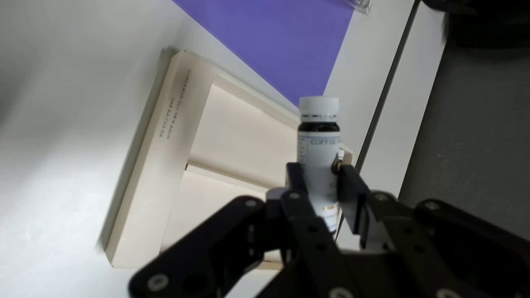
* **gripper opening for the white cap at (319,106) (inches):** 0.5
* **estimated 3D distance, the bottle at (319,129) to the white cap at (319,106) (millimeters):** 12
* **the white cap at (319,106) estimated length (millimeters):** 21
